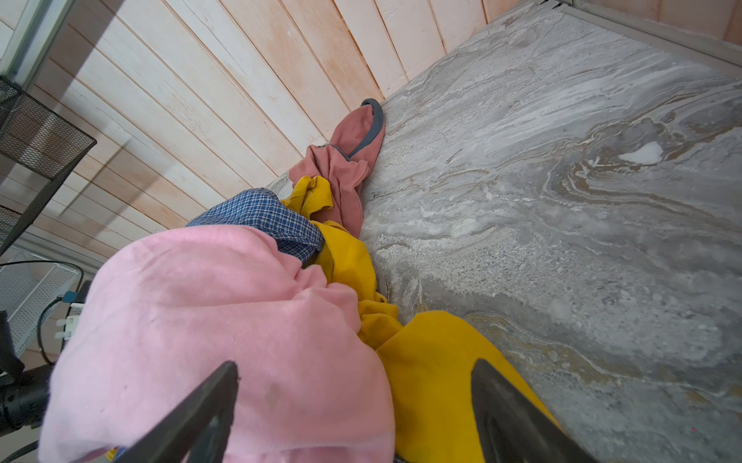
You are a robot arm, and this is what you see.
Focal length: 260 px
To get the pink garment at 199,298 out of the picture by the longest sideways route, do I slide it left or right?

Right.

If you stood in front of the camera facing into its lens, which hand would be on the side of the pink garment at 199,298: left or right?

Right.

